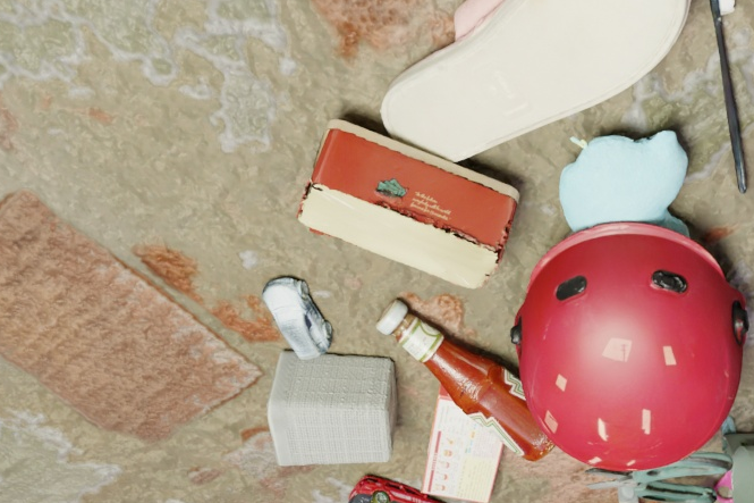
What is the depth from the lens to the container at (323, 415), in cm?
103.5
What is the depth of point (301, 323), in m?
0.975
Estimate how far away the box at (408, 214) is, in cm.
85.4
